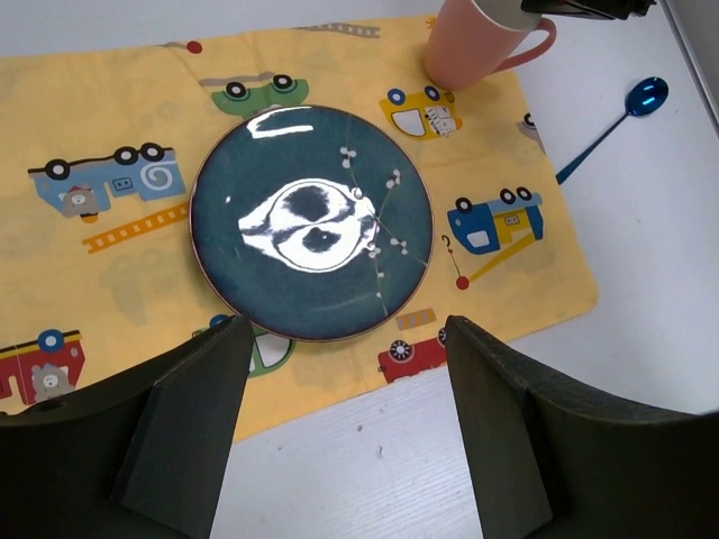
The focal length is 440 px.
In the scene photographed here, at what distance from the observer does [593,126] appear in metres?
0.518

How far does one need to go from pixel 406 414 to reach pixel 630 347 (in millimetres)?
267

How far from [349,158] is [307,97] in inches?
3.08

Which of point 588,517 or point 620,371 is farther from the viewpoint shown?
point 620,371

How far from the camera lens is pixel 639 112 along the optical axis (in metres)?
0.532

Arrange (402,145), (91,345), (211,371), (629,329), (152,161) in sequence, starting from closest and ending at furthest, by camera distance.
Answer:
(211,371), (91,345), (152,161), (402,145), (629,329)

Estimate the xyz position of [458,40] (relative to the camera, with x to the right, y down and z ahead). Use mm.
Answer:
(87, -213, 395)

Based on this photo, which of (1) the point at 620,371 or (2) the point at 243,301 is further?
(1) the point at 620,371

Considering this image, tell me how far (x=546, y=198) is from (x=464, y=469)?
11.64 inches

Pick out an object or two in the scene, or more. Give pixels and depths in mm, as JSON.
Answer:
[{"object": "blue spoon", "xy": [646, 98], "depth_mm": 526}, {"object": "dark teal plate", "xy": [311, 221], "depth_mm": 402}]

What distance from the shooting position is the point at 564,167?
1.625 feet

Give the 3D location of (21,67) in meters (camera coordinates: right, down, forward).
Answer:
(-0.290, -0.177, 0.371)

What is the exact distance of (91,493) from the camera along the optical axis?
6.4 centimetres

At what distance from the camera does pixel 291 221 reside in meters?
0.397

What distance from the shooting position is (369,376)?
39.7cm

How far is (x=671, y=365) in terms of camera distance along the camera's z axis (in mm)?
483

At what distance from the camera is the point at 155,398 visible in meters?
0.082

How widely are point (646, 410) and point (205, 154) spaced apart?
398 millimetres
